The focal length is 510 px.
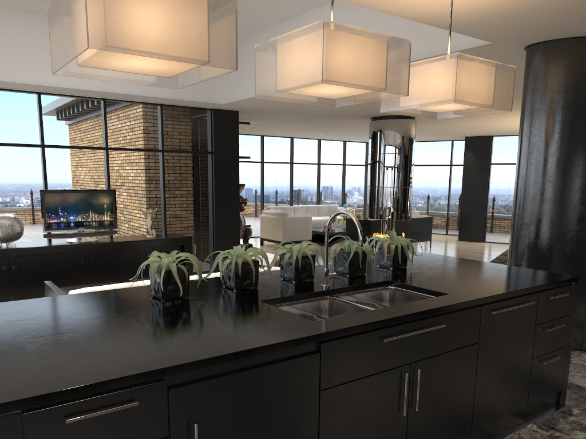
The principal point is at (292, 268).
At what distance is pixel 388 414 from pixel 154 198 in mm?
6592

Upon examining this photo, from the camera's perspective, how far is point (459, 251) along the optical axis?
1158 centimetres

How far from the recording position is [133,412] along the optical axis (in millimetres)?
1509

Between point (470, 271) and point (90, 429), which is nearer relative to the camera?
point (90, 429)

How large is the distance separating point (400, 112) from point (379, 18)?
94.1 inches

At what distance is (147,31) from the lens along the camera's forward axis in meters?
1.69

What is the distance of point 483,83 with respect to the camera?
9.14ft

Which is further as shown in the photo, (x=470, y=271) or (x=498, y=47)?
(x=498, y=47)

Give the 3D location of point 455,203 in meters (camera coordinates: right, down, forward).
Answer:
(4.74, -1.89, 14.77)

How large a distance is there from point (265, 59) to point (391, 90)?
0.63 meters

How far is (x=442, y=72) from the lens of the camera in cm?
272

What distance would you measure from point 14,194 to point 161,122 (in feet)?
7.72

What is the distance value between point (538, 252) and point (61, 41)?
384cm

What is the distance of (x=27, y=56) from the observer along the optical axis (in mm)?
6144

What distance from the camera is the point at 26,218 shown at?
6.98 m

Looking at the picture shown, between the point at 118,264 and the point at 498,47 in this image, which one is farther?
the point at 118,264

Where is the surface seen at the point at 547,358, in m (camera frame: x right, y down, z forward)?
(1.51, 0.54, 3.00)

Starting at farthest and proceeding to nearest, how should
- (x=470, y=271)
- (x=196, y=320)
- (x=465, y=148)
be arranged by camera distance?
(x=465, y=148) → (x=470, y=271) → (x=196, y=320)

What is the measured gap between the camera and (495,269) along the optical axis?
3290mm

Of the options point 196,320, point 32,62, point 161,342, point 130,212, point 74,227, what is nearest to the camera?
point 161,342

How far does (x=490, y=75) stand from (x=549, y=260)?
79.7 inches

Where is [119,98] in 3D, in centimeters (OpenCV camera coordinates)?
(-248, -244, 724)

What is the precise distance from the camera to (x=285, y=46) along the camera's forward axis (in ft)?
7.65
